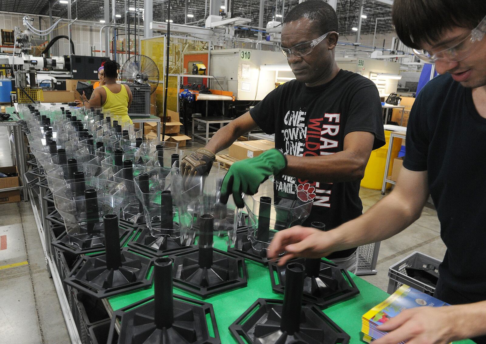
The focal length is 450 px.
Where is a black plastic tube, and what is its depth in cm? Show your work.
Pixel: (292, 298)
Edge pixels: (289, 334), (296, 263)
Size in the image = sqrt((296 - 289)^2 + (334 - 263)^2) = 71 px
Physical size ≈ 15.0 cm
Distance = focal length * physical size / size in the image = 450 * 15.0 / 71 = 95.1 cm
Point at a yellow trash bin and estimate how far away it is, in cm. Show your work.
Pixel: (380, 163)
Edge pixels: (367, 188), (395, 138)
Size in the image = sqrt((395 - 367)^2 + (188 - 138)^2) = 57 px
Physical size ≈ 51.4 cm
Distance = focal length * physical size / size in the image = 450 * 51.4 / 57 = 405.8 cm
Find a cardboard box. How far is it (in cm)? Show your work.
Pixel: (250, 148)
Edge pixels: (228, 152), (274, 143)
Size in the image = sqrt((274 - 228)^2 + (152 - 143)^2) = 47 px
Physical size ≈ 36.5 cm
Distance = focal length * physical size / size in the image = 450 * 36.5 / 47 = 349.5 cm
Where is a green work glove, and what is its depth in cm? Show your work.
Pixel: (251, 175)
Edge pixels: (220, 198), (282, 153)
Size in the image = sqrt((282 - 220)^2 + (198 - 153)^2) = 77 px
Physical size ≈ 19.1 cm
Distance = focal length * physical size / size in the image = 450 * 19.1 / 77 = 111.6 cm
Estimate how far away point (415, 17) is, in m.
0.886
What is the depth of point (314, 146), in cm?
146.6
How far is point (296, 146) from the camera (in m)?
1.513
